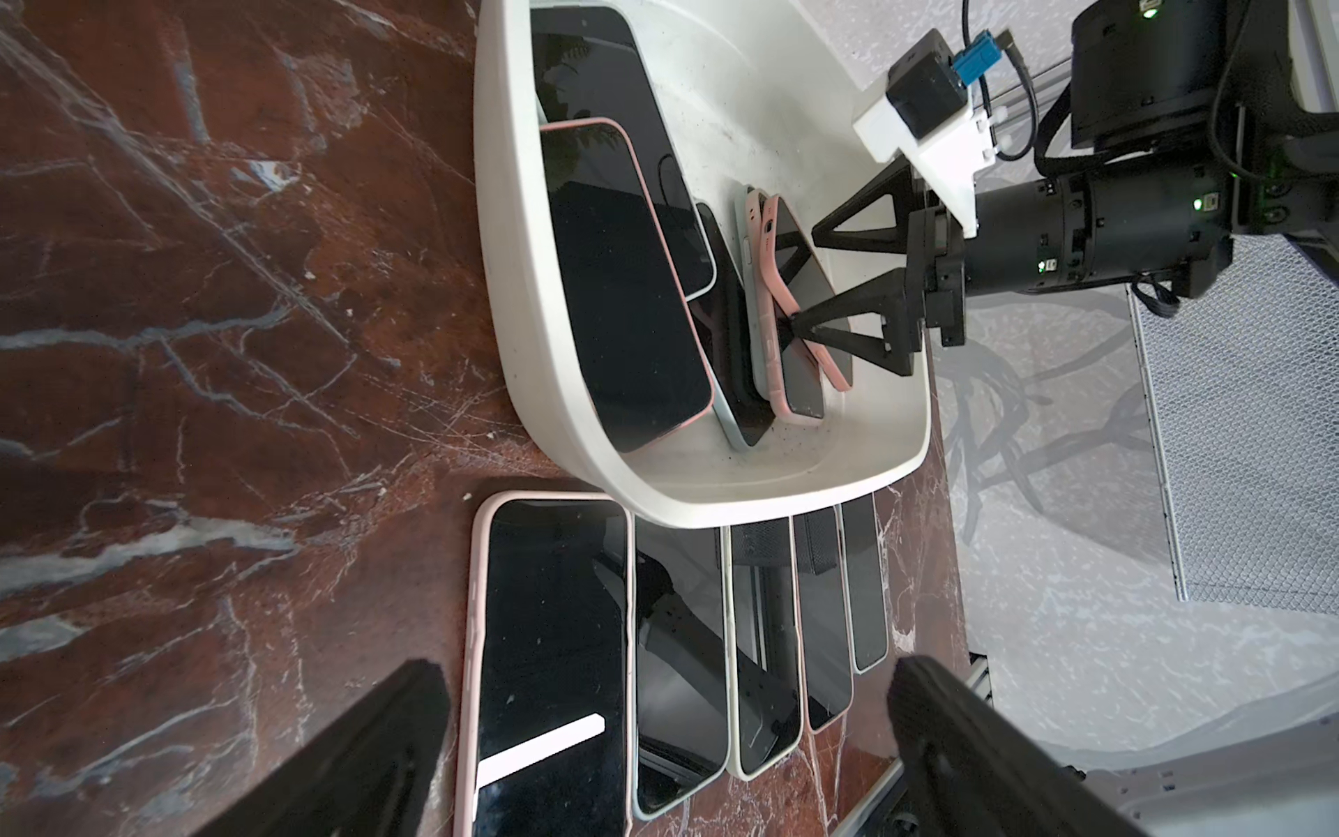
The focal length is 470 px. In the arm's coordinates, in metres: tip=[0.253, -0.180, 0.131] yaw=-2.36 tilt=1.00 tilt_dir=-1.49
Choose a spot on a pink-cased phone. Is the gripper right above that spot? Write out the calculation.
Pink-cased phone: pixel (467, 765)
Spot straight below the gripper: (440, 614)
Error right in the image ~ 0.011 m
Error up in the image ~ -0.048 m
Image right, in the arm's axes = (cos(yaw), sin(yaw)) = (cos(-2.36), sin(-2.36)) = (-0.710, -0.704)
Image up, in the arm's axes = (-sin(yaw), cos(yaw)) = (0.704, -0.710)
Move = error right * image right + error up * image up = 0.011 * (-0.710, -0.704) + (-0.048) * (0.704, -0.710) = (-0.042, 0.026) m
New position = tip + move = (0.253, -0.180) + (-0.042, 0.026) = (0.211, -0.154) m
Length of the move = sqrt((-0.042)**2 + 0.026**2) = 0.049 m
Lined up (within 0.02 m)? 0.049 >= 0.02, so no
